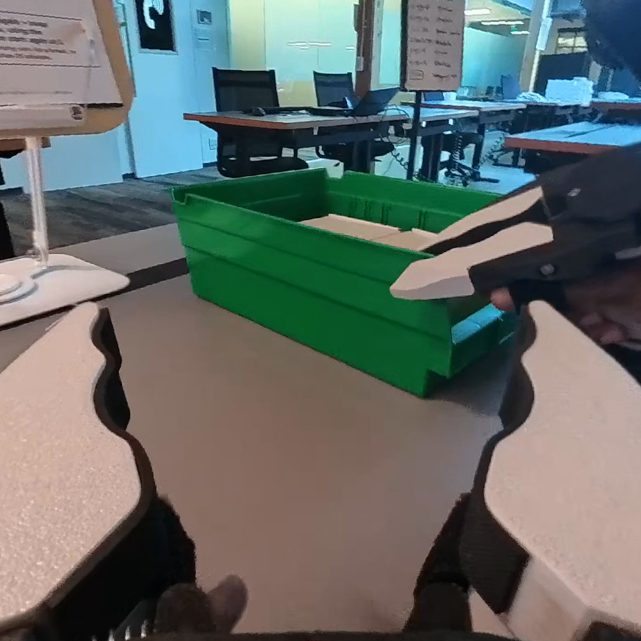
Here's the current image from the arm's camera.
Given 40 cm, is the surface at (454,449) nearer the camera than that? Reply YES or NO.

YES

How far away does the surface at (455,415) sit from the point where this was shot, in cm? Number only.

31.8

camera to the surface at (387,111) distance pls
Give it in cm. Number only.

329.8

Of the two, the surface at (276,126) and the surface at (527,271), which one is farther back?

surface at (276,126)

